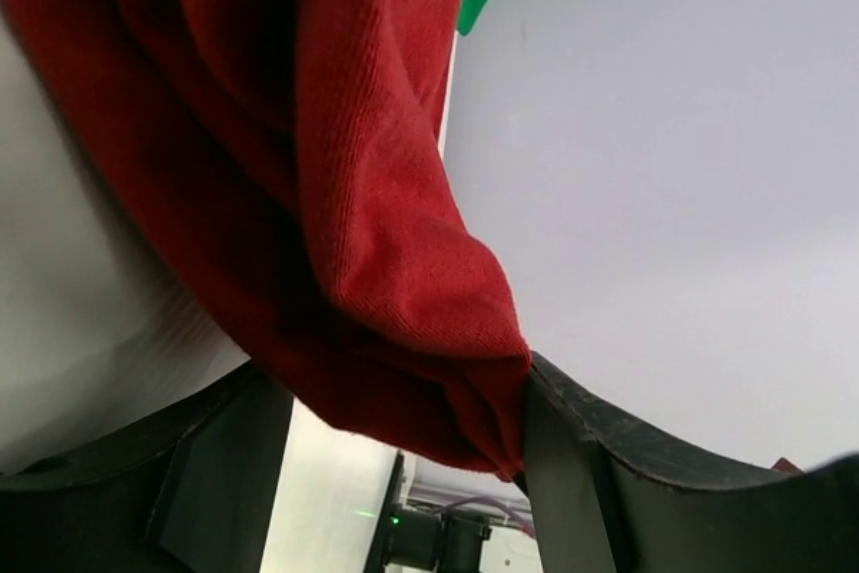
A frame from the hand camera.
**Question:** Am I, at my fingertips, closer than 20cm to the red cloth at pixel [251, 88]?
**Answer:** yes

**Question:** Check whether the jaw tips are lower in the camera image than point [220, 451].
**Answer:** no

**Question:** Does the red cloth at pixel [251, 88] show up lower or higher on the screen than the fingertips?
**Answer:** higher

